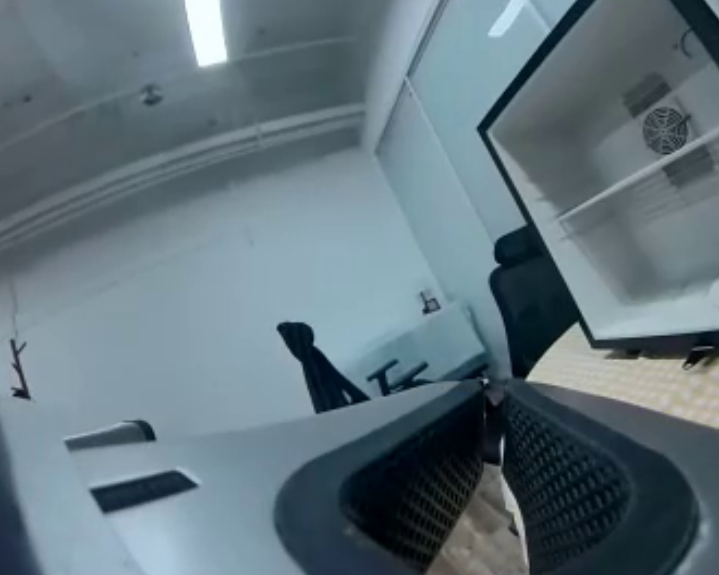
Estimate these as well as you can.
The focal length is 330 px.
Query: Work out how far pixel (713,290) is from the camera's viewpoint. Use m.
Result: 0.279
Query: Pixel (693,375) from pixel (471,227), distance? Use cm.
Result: 186.6
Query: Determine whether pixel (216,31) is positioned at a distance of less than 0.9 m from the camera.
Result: no
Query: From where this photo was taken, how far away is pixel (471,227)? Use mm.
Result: 2029
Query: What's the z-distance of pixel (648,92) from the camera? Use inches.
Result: 12.8
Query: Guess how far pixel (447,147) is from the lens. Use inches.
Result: 74.8
